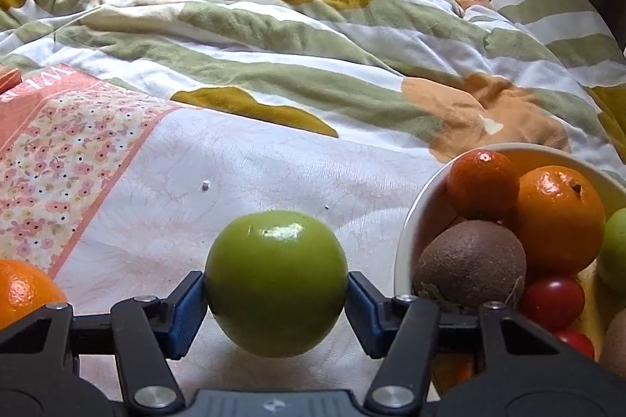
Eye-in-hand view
[request] For a narrow frame that holds only half the photo, right or left, which half should go in so the mandarin located at <557, 219> is included?
[reply] Right
[request] In a copy of this image mirrored left-to-right, is the mandarin located at <557, 219> to the right or left of the green apple located at <277, 267>?
[reply] Left
[request] If something struck the white bowl located at <430, 214> on its right as seen in the photo, would the white bowl located at <430, 214> move toward the middle or the edge of the frame?
[reply] The middle
